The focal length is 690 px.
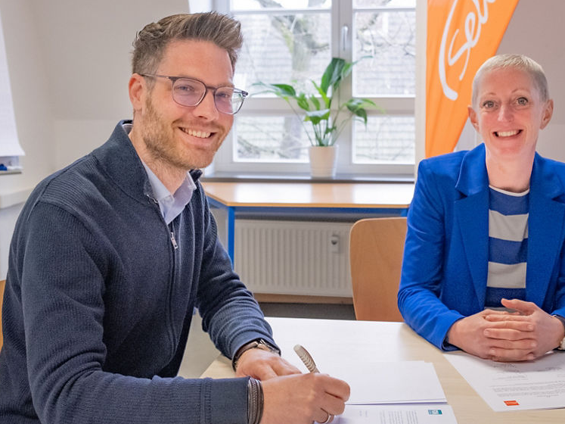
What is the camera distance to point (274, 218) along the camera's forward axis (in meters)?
4.15

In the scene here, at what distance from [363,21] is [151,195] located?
10.8 feet

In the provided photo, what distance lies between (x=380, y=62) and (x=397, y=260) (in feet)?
8.52

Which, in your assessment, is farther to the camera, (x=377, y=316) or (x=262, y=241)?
(x=262, y=241)

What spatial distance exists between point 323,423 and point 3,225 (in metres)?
2.95

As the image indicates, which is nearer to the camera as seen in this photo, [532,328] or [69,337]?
[69,337]

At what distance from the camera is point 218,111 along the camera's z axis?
4.09 ft

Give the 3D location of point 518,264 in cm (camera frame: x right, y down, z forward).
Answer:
(53, 12, 155)

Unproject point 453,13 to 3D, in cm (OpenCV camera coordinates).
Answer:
(60, -69, 238)

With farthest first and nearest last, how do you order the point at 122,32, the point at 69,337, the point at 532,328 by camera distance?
the point at 122,32 → the point at 532,328 → the point at 69,337

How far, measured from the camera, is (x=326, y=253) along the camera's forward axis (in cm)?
412

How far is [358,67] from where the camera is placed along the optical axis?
424cm

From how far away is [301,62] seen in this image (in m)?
4.31

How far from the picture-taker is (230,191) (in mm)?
3712

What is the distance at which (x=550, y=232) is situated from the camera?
151cm

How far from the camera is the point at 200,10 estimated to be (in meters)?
4.07

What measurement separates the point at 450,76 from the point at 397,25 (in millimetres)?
1877

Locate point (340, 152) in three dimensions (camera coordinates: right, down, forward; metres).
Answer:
(0.37, -0.38, 4.37)

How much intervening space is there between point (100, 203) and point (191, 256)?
0.87 ft

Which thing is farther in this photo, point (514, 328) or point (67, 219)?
point (514, 328)

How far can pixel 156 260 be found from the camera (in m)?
1.19

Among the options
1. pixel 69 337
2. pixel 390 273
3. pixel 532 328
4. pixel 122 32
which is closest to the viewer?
pixel 69 337

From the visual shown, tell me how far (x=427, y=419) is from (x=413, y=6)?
3.52 metres
